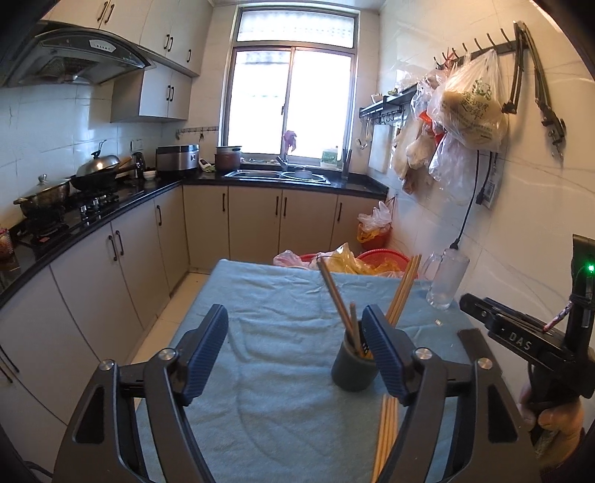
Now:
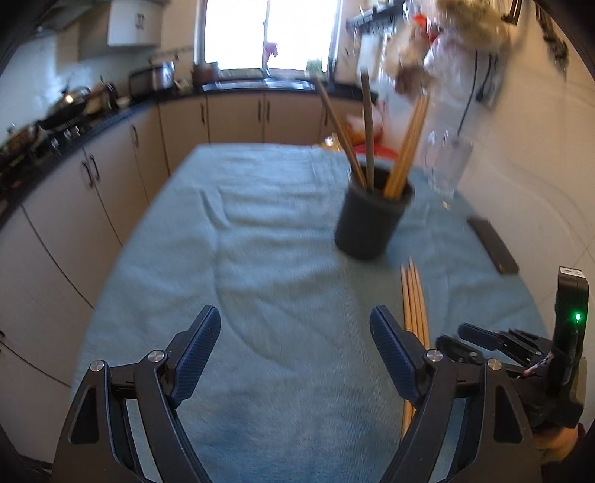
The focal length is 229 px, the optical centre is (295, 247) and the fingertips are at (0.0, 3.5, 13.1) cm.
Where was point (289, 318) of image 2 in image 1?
[290, 435]
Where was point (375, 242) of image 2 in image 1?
[362, 382]
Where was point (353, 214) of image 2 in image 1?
[344, 363]
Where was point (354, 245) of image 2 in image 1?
[345, 383]
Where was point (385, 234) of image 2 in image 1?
[370, 377]
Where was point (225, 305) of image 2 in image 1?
[244, 423]
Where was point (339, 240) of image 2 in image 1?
[334, 377]
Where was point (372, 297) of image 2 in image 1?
[355, 421]
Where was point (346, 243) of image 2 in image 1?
[339, 381]
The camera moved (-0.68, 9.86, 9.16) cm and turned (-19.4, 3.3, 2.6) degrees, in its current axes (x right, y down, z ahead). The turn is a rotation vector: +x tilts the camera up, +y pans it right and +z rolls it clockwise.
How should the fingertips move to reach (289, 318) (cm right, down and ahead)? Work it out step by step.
Match in image 1: (290, 435)
Lens distortion: too large to triangulate
Depth by eye ≈ 22.0 cm
Right of the camera ≈ -0.7 cm
Down from the camera ≈ 7.1 cm
Offset = (right, down, depth) − fingertips = (-0.7, 7.1, 22.0) − (0.0, 3.5, 13.1) = (-0.7, 3.6, 8.9) cm
Between the fingers? no
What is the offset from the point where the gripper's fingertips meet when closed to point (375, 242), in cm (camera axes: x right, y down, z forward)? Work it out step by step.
Match in image 1: (362, 382)
Lens distortion: too large to triangulate
Depth by eye ≈ 26.7 cm
Right of the camera ≈ 9.7 cm
Down from the camera ≈ -0.6 cm
Offset = (right, down, depth) − fingertips = (9.7, -0.6, 26.7) − (0.0, 3.5, 13.1) = (9.7, -4.1, 13.6) cm
Between the fingers? no
